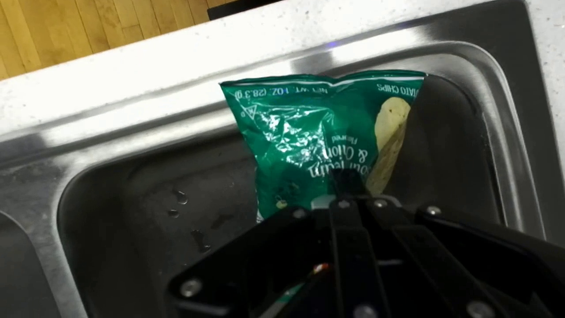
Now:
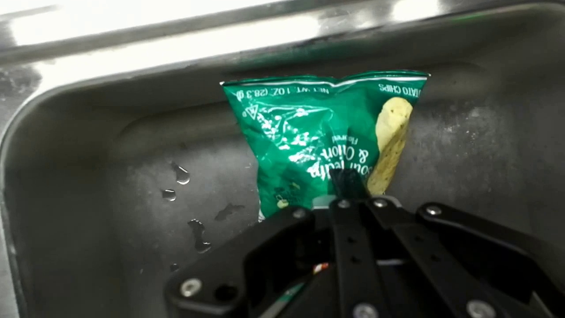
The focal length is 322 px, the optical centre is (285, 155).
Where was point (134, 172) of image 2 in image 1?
[144, 201]
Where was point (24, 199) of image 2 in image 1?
[77, 241]
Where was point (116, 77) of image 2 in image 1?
[131, 154]
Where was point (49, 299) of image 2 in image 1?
[103, 304]
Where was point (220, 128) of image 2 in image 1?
[207, 159]
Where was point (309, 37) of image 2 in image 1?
hidden
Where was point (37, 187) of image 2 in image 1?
[83, 231]
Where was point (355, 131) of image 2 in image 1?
moved
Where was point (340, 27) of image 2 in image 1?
hidden
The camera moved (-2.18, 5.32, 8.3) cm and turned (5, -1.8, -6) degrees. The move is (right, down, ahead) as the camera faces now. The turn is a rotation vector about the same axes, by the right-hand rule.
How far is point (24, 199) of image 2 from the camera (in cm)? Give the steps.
In image 1: (77, 241)
Lens distortion: small
With the camera's turn undone = (77, 241) rotated by (-5, 1.8, 6) degrees = (77, 248)
Shift in x = 77 - 24 = 53 px
Pixels from centre = 77 - 285 = -208 px
Depth = (focal length × move right - pixels from centre × move ahead) / shift = (322 × (-2.18) - (-208) × 8.3) / 53 = (-701.96 - (-1726.4)) / 53 = 1024.44 / 53 = 19.3 cm
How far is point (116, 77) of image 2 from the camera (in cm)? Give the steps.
In image 1: (131, 154)
Lens distortion: small
With the camera's turn undone = (131, 154) rotated by (-5, 1.8, 6) degrees = (143, 167)
Shift in y = 167 - 77 = 90 px
Pixels from centre = 167 - 155 = 12 px
Depth = (focal length × move down - pixels from centre × move ahead) / shift = (322 × 5.32 - 12 × 8.3) / 90 = (1713.04 - 99.6) / 90 = 1613.44 / 90 = 17.9 cm
